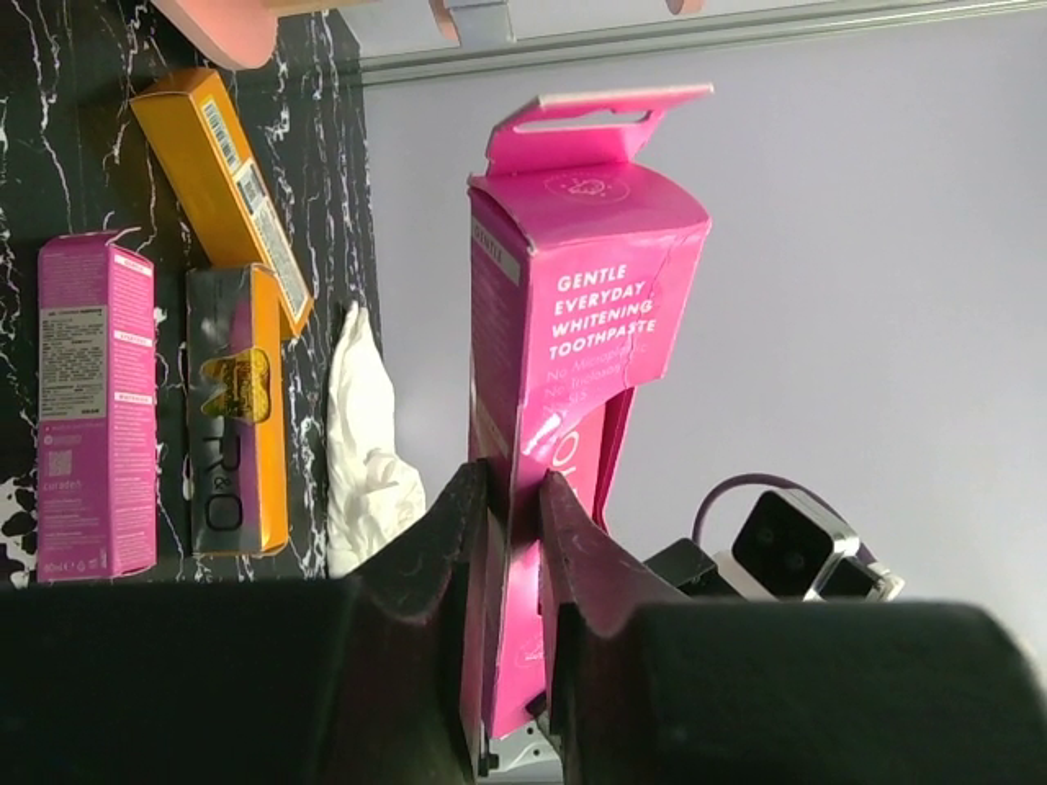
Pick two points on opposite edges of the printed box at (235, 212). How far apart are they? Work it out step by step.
Real size ≈ 18.6 cm
Edges: (168, 78), (297, 335)
Size in pixels = √((297 - 168)² + (335 - 78)²) = 288 px
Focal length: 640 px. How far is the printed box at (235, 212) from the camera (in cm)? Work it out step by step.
Depth = focal length · real size / size in pixels = 640 · 18.6 / 288 = 41.3 cm
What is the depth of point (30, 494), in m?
0.292
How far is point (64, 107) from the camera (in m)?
0.330
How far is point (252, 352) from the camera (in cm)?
41.3
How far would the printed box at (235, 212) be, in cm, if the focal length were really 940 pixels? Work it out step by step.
Depth = focal length · real size / size in pixels = 940 · 18.6 / 288 = 60.7 cm
